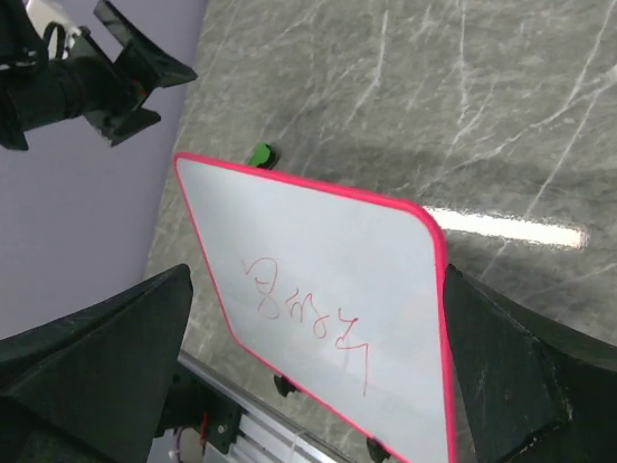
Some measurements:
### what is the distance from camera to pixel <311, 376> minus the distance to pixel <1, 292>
-26.2 centimetres.

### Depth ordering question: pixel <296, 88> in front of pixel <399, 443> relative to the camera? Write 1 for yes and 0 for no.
0

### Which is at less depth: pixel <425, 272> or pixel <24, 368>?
Pixel <24, 368>.

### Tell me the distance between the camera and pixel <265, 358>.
56.3 centimetres.

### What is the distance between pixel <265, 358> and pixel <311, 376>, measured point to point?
10.0 centimetres.

